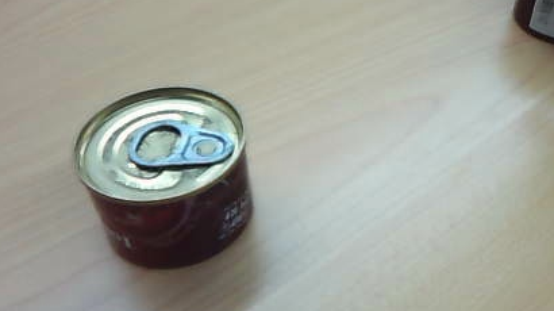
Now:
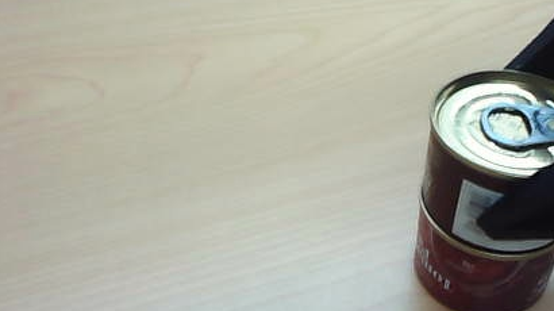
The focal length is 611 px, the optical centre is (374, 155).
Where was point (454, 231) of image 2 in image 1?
moved
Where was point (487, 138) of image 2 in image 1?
moved
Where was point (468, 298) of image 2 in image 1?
[160, 250]
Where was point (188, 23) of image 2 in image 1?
out of view
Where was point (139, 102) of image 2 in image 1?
out of view
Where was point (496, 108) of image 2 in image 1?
moved
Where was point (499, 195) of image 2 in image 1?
moved
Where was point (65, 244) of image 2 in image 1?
out of view
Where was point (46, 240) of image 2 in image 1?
out of view
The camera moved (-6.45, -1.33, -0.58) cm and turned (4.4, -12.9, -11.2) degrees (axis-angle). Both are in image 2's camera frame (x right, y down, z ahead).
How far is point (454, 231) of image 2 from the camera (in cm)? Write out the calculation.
In image 1: it moved, so can't triangulate
Estimated depth ~ 20.4 cm
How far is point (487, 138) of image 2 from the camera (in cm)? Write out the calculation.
In image 1: it moved, so can't triangulate
Estimated depth ~ 19.3 cm
